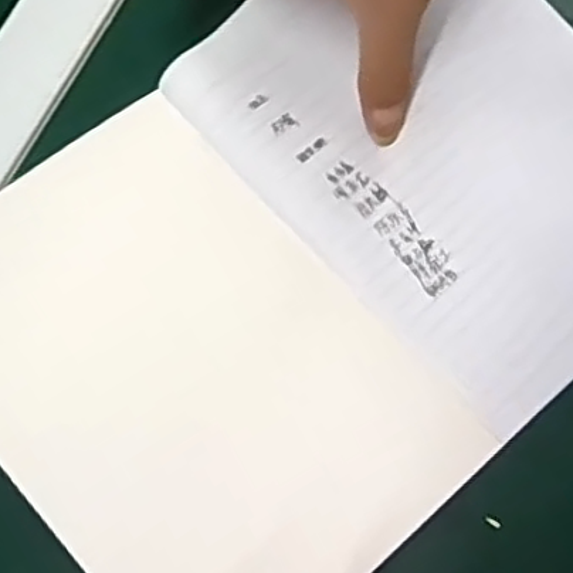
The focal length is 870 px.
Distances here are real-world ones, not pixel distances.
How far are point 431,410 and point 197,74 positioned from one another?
173 mm

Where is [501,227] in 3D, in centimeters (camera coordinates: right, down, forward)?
(9.0, -2.5, 36.1)

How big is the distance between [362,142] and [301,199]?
0.122 ft

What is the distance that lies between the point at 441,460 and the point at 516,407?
0.119 ft

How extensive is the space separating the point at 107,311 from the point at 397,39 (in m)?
0.165

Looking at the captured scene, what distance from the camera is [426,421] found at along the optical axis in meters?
0.344

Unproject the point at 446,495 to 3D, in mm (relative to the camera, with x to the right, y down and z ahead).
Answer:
(62, 81, 331)

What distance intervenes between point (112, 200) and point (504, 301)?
184 millimetres

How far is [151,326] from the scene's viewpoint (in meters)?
0.378

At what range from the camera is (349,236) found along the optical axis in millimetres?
361

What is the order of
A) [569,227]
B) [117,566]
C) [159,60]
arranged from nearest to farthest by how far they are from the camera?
[117,566], [569,227], [159,60]

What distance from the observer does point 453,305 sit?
35.1cm

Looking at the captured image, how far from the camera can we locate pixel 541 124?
14.63 inches

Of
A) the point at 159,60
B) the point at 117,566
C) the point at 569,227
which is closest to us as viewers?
the point at 117,566

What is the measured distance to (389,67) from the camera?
0.347 meters

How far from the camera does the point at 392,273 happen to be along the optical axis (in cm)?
35.6

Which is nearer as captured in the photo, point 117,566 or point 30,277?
point 117,566

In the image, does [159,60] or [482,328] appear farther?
[159,60]

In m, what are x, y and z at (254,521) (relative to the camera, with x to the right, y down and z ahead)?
(-0.012, 0.091, 0.336)

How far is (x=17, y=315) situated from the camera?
367mm

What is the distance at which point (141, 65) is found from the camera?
418 millimetres

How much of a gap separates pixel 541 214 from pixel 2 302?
227mm

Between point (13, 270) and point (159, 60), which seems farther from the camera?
point (159, 60)
